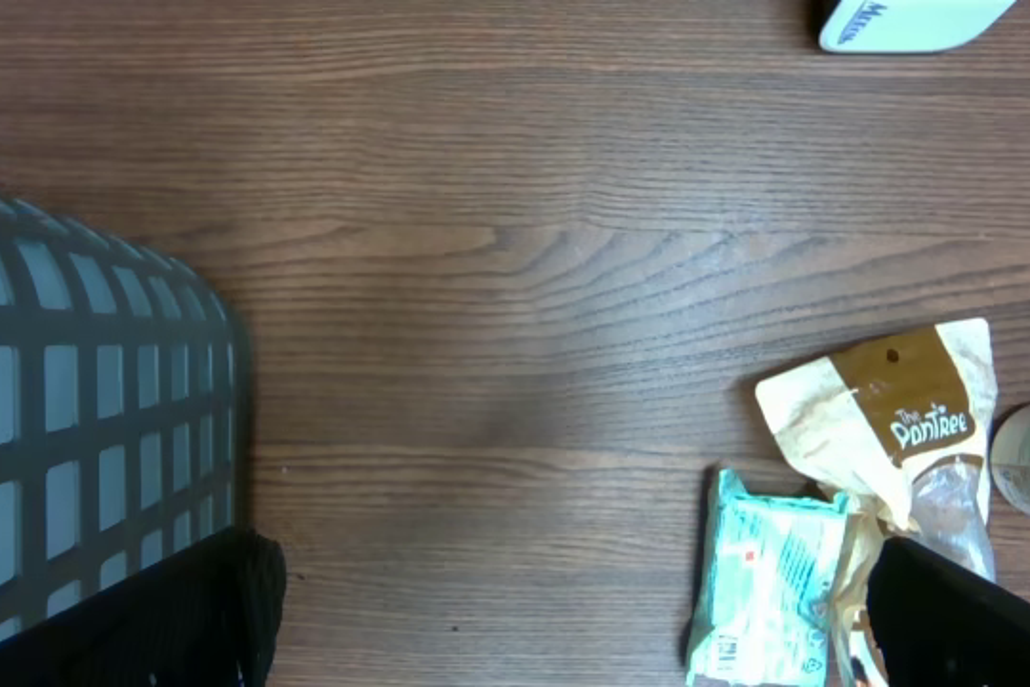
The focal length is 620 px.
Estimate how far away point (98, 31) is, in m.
0.335
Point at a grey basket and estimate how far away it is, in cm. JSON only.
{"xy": [102, 342], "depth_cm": 19.7}
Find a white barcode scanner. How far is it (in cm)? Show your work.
Pixel: (929, 29)
Endpoints: (823, 26), (987, 26)
Size in pixels = 987 − 823 = 164 px
Real size ≈ 8.4 cm
Distance = focal length × real size / size in pixels = 620 × 8.4 / 164 = 31.8 cm
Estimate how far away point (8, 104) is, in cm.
33.4
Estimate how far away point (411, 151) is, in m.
0.342
